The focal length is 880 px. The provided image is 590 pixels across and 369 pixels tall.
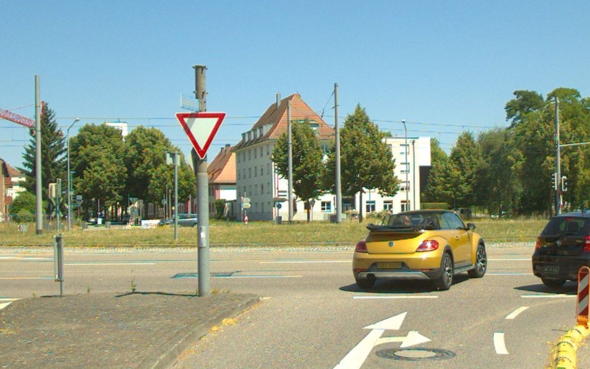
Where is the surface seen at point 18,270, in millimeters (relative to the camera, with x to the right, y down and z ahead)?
(-7291, 2165, 23464)

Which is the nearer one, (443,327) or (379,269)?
(443,327)

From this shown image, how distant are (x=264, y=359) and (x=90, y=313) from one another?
13.6ft

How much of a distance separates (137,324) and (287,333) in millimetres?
1841

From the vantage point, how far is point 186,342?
948 centimetres

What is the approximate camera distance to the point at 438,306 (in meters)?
13.4

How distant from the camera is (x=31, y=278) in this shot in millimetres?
20651

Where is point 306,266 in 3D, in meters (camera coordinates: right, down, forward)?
(0.30, 1.94, 21.82)

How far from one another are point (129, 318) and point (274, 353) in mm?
2834

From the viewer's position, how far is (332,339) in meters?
10.2

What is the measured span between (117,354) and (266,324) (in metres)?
3.37

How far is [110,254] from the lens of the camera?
95.0 ft

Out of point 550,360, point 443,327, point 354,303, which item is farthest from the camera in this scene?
point 354,303

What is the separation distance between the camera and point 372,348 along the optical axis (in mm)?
9518

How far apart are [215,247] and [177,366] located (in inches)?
830

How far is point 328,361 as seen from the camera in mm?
8715

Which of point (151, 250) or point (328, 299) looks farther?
point (151, 250)

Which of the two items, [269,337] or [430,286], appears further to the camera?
[430,286]

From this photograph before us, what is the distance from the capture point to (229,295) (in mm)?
14487

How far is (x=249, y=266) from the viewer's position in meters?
22.3

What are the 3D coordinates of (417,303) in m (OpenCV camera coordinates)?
(1.95, 1.81, 13.98)

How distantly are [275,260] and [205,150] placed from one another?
9.55 m

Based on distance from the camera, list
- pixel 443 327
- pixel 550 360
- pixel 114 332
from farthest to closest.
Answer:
pixel 443 327
pixel 114 332
pixel 550 360
